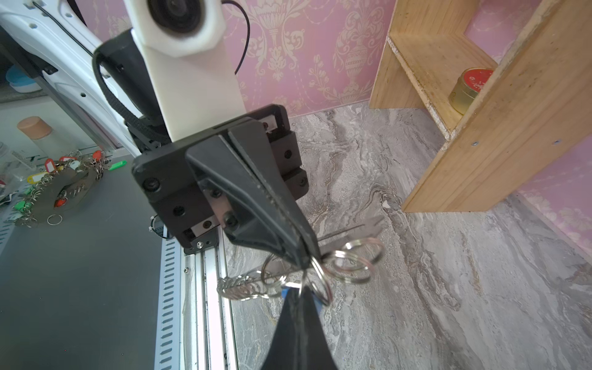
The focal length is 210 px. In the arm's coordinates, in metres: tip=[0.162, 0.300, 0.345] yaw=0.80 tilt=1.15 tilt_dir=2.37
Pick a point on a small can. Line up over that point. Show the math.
Small can: at (471, 81)
Going straight down, the gripper lands at: (296, 343)
Error right in the image ≈ 0.295 m
Error up in the image ≈ 0.317 m
Image right, in the arm's axes = (cos(yaw), sin(yaw)) = (cos(0.80), sin(0.80)) = (0.697, 0.717)
Image up, in the arm's axes = (-sin(yaw), cos(yaw)) = (-0.717, 0.697)
Move = error right × image right + error up × image up = 0.295 × (0.697, 0.717) + 0.317 × (-0.717, 0.697) = (-0.022, 0.432) m
New position = tip + move = (0.162, 0.300) + (-0.022, 0.432) = (0.140, 0.732) m
Distance to move = √((-0.022)² + 0.432²) = 0.433 m
Lined up before moving (within 0.02 m)? 0.433 ≥ 0.02, so no
